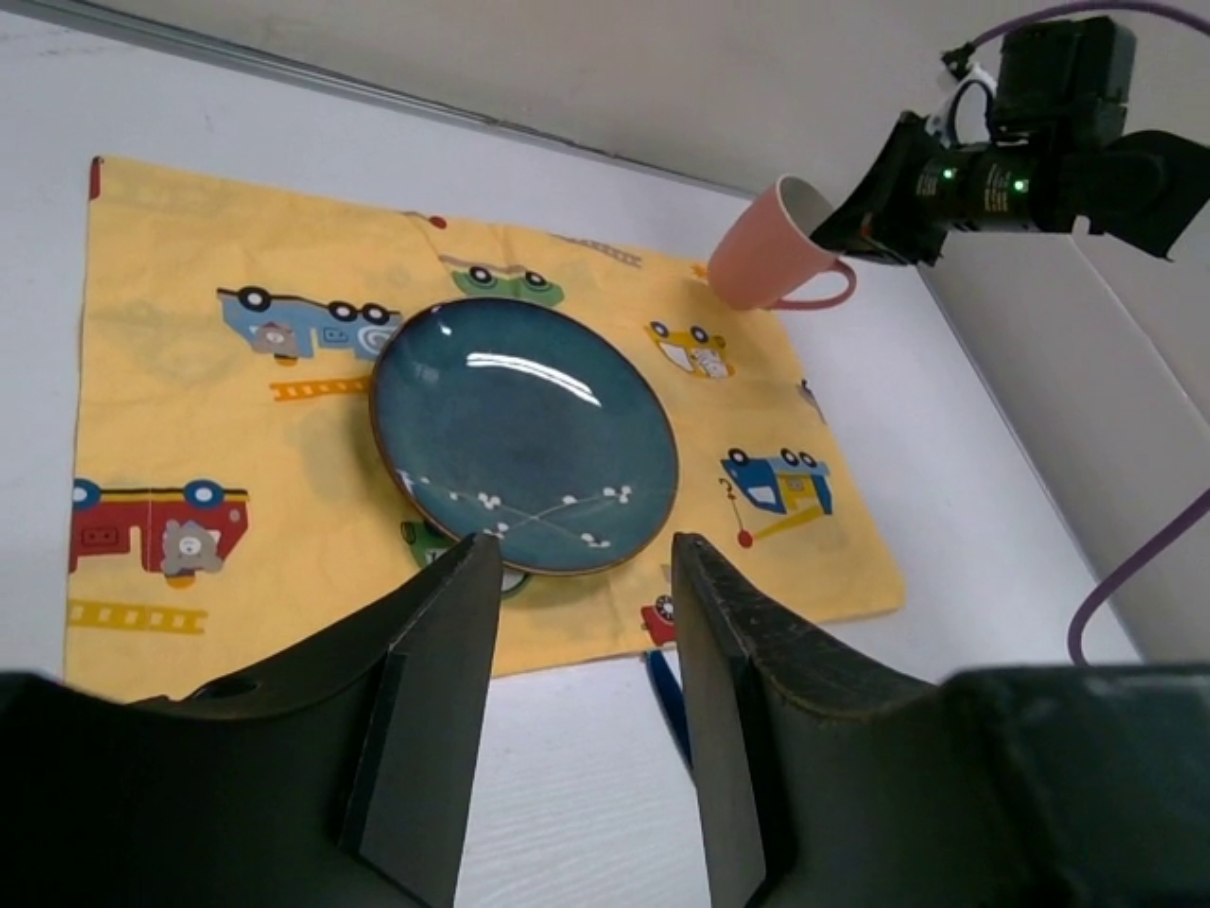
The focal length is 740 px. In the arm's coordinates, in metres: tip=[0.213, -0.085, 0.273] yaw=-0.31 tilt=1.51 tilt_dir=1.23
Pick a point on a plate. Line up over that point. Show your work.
Plate: pixel (522, 434)
Where the gripper would land: (346, 793)
Offset right in the picture ≈ 0.070 m
Offset up in the picture ≈ 0.230 m
Picture right, in the arm's axes = (cos(yaw), sin(yaw)) = (cos(-0.31), sin(-0.31)) = (0.952, -0.305)
Picture up, in the arm's axes = (-sin(yaw), cos(yaw)) = (0.305, 0.952)
Move = offset right · picture right + offset up · picture up = 0.070 · (0.952, -0.305) + 0.230 · (0.305, 0.952) = (0.137, 0.198) m
Goal = tip + move = (0.213, -0.085) + (0.137, 0.198) = (0.350, 0.113) m
Length of the move = √(0.137² + 0.198²) = 0.241 m
Lined up before moving (within 0.02 m)? 0.241 ≥ 0.02, so no
